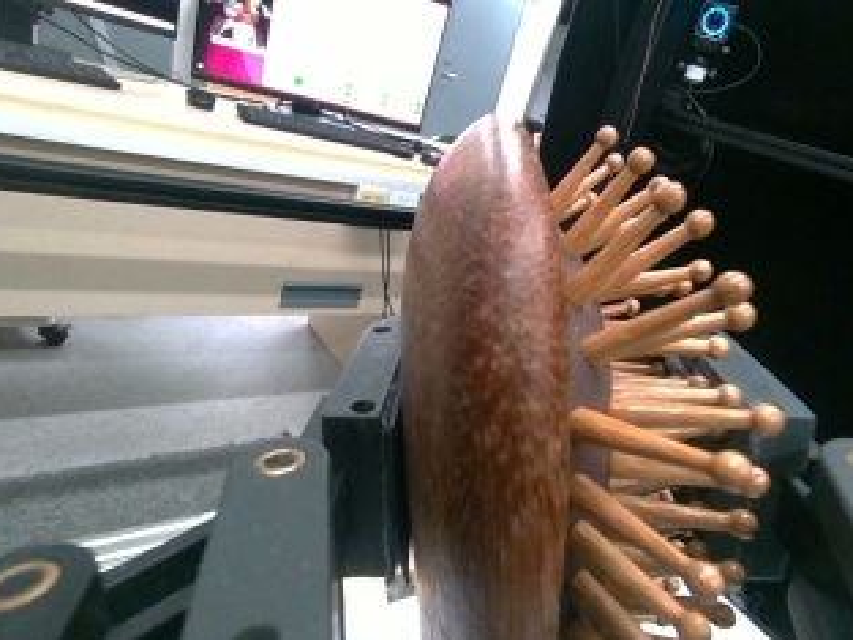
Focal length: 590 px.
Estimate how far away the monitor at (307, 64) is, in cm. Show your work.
Actual size ≈ 62.8 cm
Opposite edges: (192, 64), (434, 64)
Apparent size = 434 - 192 = 242 px
Distance from the camera = focal length × actual size / apparent size = 590 × 62.8 / 242 = 153.1 cm
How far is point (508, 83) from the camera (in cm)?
503.3
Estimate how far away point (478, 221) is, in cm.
7.2
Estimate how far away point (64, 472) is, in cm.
122.2
